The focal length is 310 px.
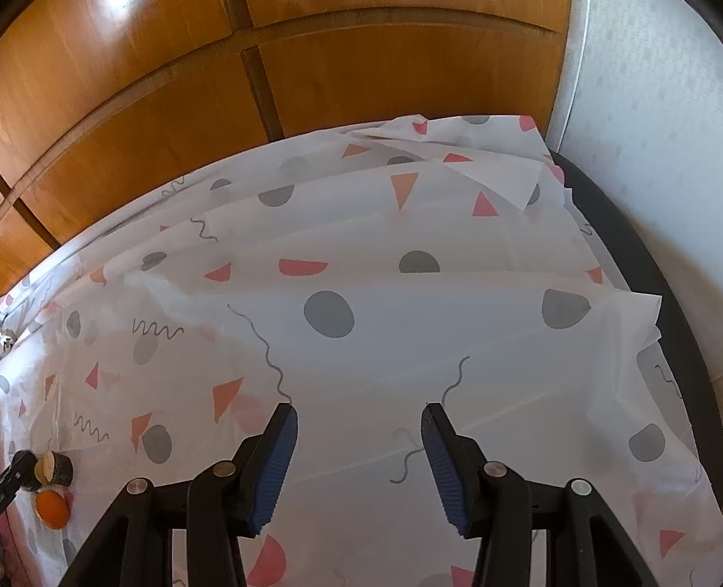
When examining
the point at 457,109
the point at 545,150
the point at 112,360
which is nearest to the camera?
the point at 112,360

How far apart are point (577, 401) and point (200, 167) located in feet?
1.405

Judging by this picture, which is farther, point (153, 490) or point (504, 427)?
point (504, 427)

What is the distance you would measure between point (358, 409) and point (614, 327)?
161 mm

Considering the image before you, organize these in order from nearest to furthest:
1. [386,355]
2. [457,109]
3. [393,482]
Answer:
[393,482] < [386,355] < [457,109]

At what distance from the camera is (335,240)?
0.242 meters

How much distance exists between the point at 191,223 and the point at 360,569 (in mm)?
288

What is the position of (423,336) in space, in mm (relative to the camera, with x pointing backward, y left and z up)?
(-171, -35, -24)

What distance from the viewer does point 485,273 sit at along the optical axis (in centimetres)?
16.4

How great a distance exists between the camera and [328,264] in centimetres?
23.3

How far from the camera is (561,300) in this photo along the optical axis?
14.2 cm

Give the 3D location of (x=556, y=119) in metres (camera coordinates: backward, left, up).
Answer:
(-0.328, -0.282, 0.265)

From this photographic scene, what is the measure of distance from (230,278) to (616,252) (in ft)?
1.157

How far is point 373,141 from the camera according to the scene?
0.970ft

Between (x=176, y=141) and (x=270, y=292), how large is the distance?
0.818 ft

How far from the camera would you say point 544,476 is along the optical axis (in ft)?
0.442

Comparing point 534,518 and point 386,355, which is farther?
point 386,355

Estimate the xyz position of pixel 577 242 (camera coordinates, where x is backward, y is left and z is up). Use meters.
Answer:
(-0.230, -0.198, 0.053)

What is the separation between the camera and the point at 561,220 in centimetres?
24.1

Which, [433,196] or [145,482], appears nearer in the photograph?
[145,482]

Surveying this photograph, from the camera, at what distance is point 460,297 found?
6.28 inches

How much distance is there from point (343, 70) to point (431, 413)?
12.89 inches

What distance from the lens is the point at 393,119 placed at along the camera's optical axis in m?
0.321
